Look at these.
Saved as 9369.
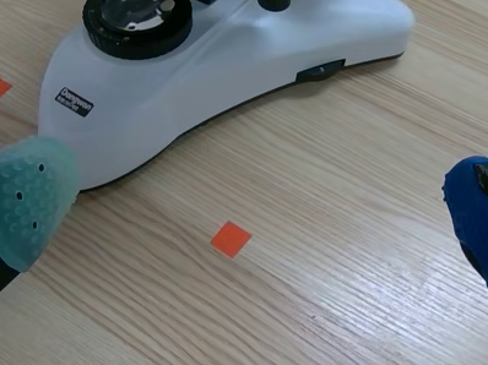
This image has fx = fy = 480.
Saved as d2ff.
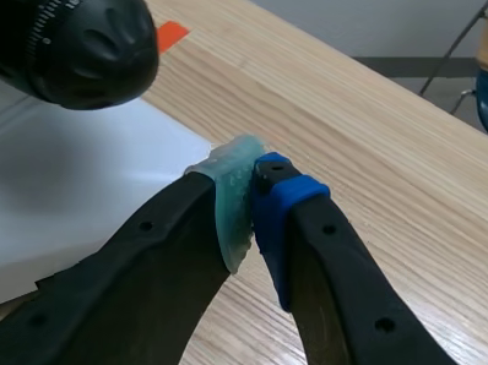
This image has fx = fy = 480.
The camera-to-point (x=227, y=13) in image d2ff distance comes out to 15.2 inches.
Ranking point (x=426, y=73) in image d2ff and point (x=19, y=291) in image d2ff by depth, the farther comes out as point (x=426, y=73) in image d2ff.
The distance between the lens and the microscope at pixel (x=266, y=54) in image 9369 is 12.9 inches.
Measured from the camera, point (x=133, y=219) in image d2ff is 3.8 inches away.
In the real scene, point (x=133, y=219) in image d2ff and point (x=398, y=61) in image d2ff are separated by 54.2 inches, point to point.
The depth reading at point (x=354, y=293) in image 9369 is 11.5 inches.
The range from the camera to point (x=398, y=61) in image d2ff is 52.7 inches.
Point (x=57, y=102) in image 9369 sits 11.6 inches from the camera.
